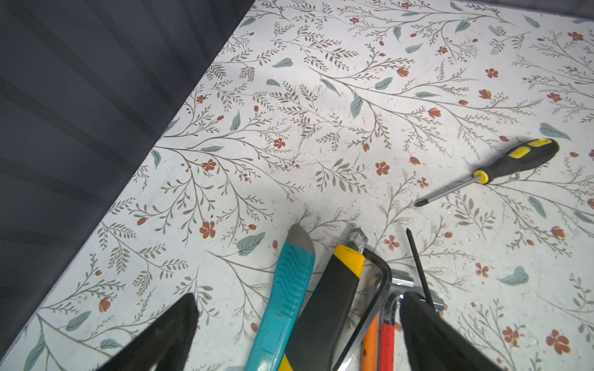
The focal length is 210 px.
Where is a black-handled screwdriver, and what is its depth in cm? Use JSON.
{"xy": [529, 155], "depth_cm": 21.5}
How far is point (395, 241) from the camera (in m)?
0.215
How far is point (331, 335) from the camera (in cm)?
17.1
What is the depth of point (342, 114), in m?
0.277
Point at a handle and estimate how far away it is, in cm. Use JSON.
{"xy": [322, 318], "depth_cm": 17.8}
